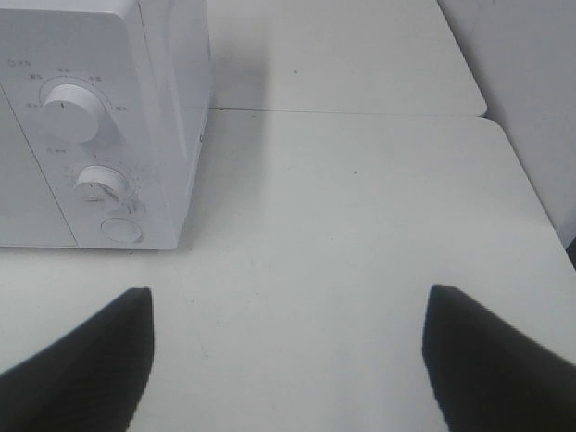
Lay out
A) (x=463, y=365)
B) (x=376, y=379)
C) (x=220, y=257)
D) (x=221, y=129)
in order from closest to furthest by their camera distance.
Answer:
(x=463, y=365) → (x=376, y=379) → (x=220, y=257) → (x=221, y=129)

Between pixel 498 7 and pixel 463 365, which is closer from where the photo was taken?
pixel 463 365

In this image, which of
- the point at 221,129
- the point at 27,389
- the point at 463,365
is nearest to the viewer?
the point at 27,389

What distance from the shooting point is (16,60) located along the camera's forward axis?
0.979 feet

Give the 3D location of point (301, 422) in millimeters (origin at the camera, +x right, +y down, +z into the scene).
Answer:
(10, 160, 369)

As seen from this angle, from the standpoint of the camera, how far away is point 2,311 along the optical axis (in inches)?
16.56

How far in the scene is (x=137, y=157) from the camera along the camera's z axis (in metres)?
0.36

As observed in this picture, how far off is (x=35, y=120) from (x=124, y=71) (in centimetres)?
8.4

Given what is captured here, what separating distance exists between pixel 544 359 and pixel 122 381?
83 millimetres

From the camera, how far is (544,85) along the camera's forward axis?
54.7cm

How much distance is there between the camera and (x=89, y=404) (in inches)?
3.33

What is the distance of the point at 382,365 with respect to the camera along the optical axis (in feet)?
1.32

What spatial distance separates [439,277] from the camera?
46.5 centimetres

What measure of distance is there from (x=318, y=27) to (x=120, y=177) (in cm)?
55.9

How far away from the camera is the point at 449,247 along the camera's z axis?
0.49 meters

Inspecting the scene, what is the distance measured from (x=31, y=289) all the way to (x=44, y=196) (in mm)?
100

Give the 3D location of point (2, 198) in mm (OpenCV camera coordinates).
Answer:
(-243, -15, 398)

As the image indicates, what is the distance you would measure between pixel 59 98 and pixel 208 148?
28.3 centimetres

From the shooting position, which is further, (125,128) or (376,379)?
(376,379)

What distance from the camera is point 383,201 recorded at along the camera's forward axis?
532 millimetres

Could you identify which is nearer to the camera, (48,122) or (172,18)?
(48,122)

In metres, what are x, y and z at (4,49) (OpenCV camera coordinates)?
(-0.180, -0.105, 0.292)

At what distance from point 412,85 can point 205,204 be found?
378 mm
